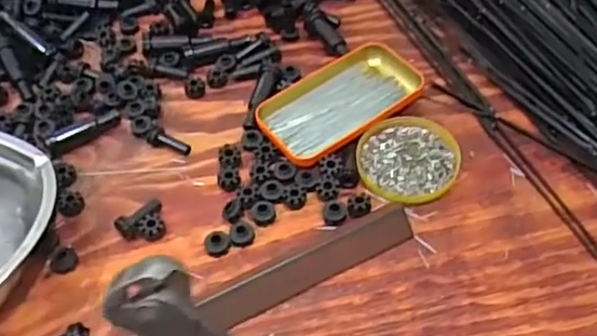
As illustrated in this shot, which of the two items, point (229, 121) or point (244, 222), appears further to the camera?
point (229, 121)

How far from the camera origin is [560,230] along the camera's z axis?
489 millimetres

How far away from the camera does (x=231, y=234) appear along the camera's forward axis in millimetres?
488

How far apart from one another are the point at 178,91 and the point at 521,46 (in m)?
0.32

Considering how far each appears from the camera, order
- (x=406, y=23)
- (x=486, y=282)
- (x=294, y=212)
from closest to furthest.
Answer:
(x=486, y=282) → (x=294, y=212) → (x=406, y=23)

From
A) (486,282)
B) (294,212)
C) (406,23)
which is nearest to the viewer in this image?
(486,282)

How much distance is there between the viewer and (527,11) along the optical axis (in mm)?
597

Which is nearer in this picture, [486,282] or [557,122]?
[486,282]

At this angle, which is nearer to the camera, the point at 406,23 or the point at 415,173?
the point at 415,173

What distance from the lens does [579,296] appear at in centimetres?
45.2

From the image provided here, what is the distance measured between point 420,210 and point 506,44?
0.20m

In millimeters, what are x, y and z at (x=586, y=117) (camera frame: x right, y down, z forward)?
(245, -43, 535)

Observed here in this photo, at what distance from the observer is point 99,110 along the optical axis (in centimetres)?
58.6

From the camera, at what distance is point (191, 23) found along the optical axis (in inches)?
25.36

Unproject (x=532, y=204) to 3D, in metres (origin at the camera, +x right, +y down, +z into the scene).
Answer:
(0.187, 0.029, 0.504)

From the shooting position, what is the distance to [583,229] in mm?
485

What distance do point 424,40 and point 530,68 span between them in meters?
0.11

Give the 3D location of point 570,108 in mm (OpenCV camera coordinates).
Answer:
(235, -51, 544)

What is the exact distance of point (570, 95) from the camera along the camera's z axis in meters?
0.55

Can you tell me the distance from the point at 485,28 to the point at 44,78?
0.42 meters

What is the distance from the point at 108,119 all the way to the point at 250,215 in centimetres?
17.5

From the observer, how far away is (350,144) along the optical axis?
53.6 cm

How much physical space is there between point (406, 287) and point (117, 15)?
0.42m
